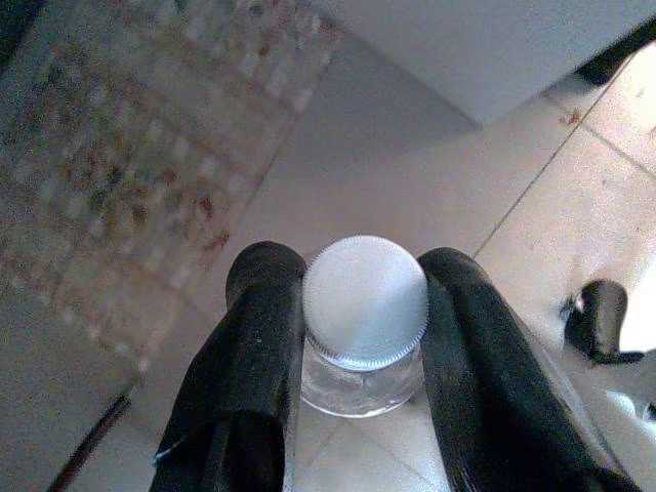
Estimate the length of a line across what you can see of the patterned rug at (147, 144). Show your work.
Real size ≈ 42.0 cm
Opposite edges: (35, 80), (247, 202)
Size in the image = √((247 - 35)² + (202 - 80)²) = 245 px
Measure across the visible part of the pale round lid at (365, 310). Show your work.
Real size ≈ 2.8 cm
Opposite edges: (362, 236), (369, 369)
Size in the image = √((369 - 362)² + (369 - 236)²) = 133 px
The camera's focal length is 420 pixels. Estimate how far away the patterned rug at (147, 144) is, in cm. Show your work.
Depth = focal length · real size / size in the image = 420 · 42.0 / 245 = 72.0 cm
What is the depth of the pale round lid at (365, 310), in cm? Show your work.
Depth = focal length · real size / size in the image = 420 · 2.8 / 133 = 8.8 cm
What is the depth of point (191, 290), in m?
0.715
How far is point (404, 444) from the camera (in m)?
0.698
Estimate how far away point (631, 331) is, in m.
0.652
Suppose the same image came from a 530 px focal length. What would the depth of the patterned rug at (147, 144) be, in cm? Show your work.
Depth = focal length · real size / size in the image = 530 · 42.0 / 245 = 90.9 cm
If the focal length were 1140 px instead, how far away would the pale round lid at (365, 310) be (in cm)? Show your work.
Depth = focal length · real size / size in the image = 1140 · 2.8 / 133 = 24.0 cm
